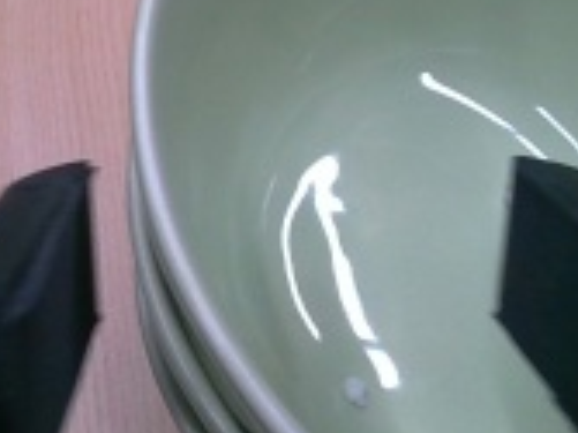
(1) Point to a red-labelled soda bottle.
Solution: No red-labelled soda bottle visible
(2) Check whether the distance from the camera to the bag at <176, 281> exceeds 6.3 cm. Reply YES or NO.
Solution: Not in this picture
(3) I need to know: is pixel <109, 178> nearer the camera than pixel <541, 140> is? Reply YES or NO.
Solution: NO
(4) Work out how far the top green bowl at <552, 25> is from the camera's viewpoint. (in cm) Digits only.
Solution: 15.0
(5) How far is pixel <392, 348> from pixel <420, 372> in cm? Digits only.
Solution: 0.8
